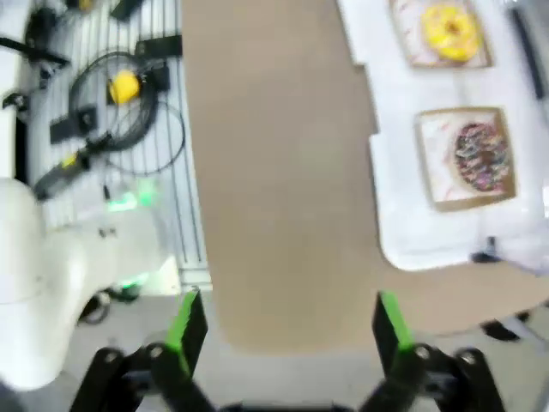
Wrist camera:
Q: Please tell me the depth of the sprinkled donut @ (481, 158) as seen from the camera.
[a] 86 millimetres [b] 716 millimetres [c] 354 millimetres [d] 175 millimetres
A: [c]
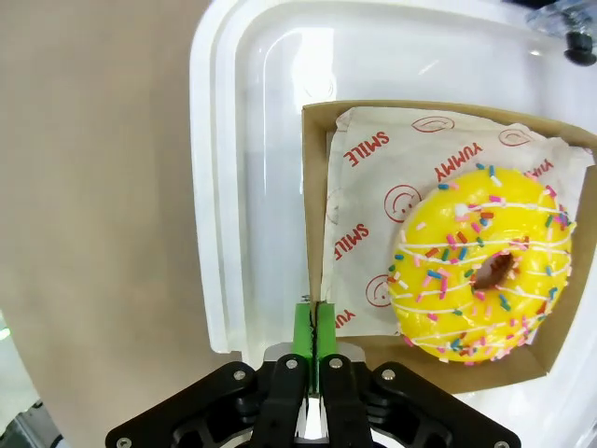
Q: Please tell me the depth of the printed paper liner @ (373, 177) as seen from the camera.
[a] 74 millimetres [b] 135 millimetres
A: [b]
